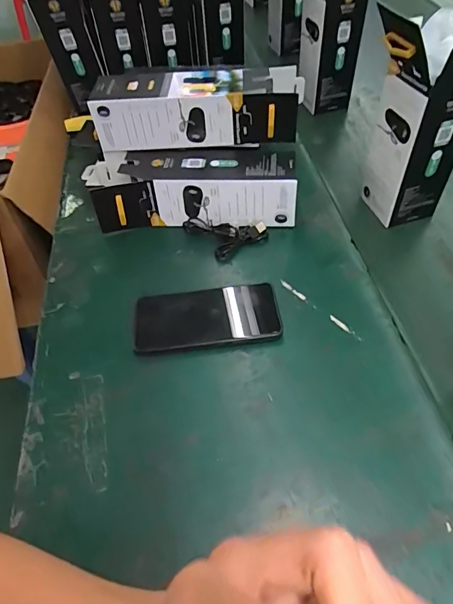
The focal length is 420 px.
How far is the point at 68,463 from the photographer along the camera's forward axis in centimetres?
40.8

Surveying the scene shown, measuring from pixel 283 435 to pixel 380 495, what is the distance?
0.096 m

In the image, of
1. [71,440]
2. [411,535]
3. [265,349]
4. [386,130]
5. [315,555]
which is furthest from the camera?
[386,130]

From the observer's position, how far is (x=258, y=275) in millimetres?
521

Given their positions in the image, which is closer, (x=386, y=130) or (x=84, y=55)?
(x=386, y=130)

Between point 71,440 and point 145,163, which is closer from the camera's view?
point 71,440

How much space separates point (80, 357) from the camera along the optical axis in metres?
0.477

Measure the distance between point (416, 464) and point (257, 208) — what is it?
0.342 m

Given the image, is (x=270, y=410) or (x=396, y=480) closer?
(x=396, y=480)

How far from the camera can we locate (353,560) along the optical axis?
0.159 m

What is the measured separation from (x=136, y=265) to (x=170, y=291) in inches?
2.77

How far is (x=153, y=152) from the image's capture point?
0.579 meters

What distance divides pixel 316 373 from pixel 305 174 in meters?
0.289

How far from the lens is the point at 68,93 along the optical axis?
0.786 meters

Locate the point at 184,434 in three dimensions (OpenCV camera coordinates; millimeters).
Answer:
(-41, 129, 424)

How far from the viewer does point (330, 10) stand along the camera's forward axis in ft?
2.161

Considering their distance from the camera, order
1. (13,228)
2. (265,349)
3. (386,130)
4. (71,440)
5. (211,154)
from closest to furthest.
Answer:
(71,440), (265,349), (386,130), (211,154), (13,228)

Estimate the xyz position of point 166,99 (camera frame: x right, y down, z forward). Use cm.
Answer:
(-7.6, -25.8, 52.9)

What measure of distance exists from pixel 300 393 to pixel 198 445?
113 mm

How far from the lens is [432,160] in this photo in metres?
0.511

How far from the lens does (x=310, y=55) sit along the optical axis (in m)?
0.734

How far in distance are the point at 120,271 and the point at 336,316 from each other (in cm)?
27.8

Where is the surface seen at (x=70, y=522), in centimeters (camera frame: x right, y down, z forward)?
(-13.5, 19.0, 37.8)
